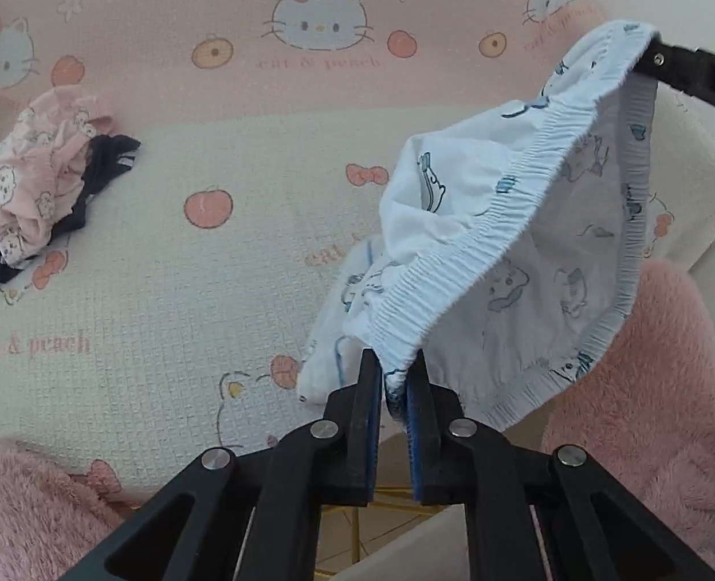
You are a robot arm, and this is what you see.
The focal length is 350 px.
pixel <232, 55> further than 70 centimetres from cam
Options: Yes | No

No

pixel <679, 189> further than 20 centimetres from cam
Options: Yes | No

Yes

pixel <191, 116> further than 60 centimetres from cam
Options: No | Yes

No

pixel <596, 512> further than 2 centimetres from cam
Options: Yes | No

Yes

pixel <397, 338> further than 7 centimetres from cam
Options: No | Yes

Yes

